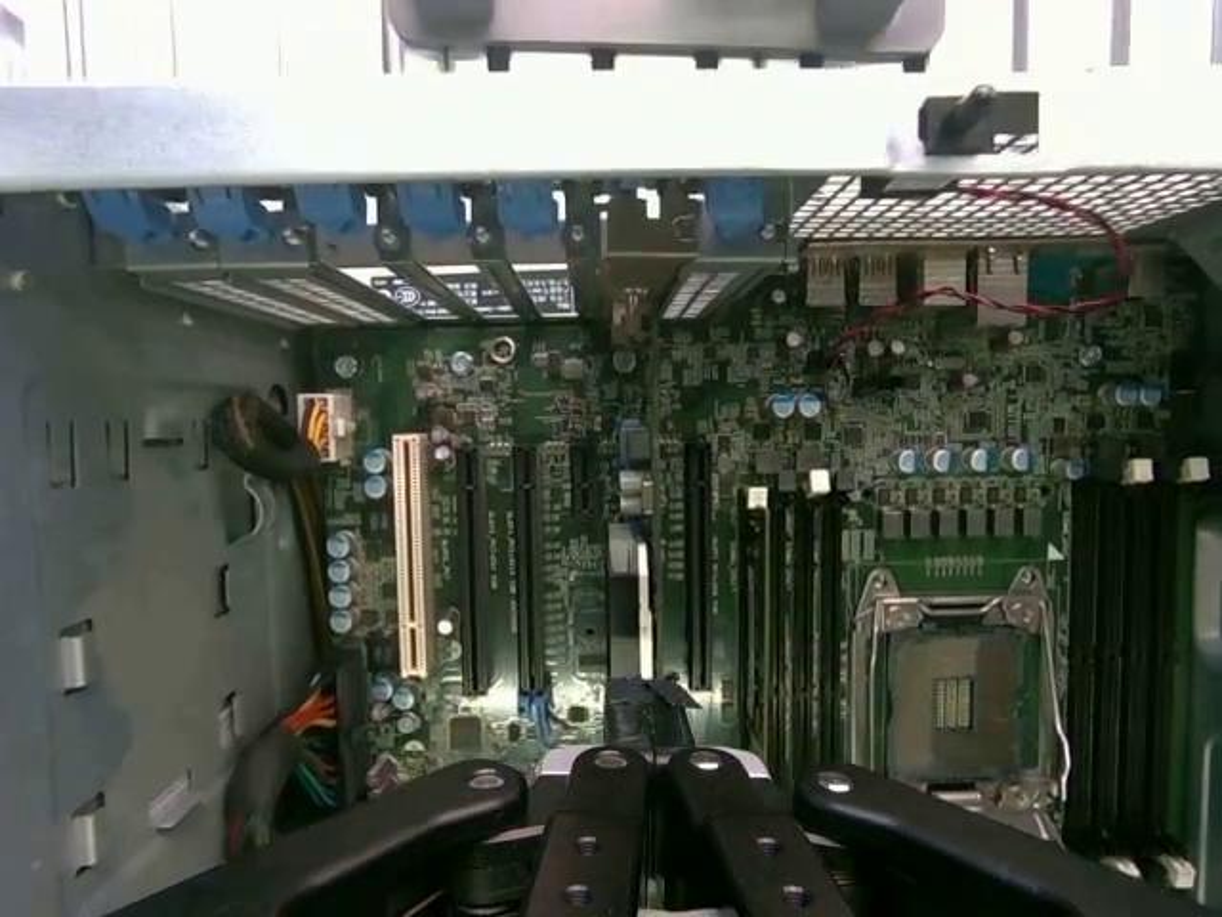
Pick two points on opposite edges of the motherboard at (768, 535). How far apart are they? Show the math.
True size ≈ 27.4 cm
Endpoints: (328, 524), (1074, 543)
Apparent size = √((1074 - 328)² + (543 - 524)²) = 746 px
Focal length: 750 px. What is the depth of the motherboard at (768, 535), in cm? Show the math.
Depth = focal length × true size / apparent size = 750 × 27.4 / 746 = 27.5 cm
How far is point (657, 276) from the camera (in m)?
0.179
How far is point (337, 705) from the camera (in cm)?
25.3
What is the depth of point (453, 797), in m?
0.094
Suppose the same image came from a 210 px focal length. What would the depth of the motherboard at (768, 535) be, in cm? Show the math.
Depth = focal length × true size / apparent size = 210 × 27.4 / 746 = 7.7 cm
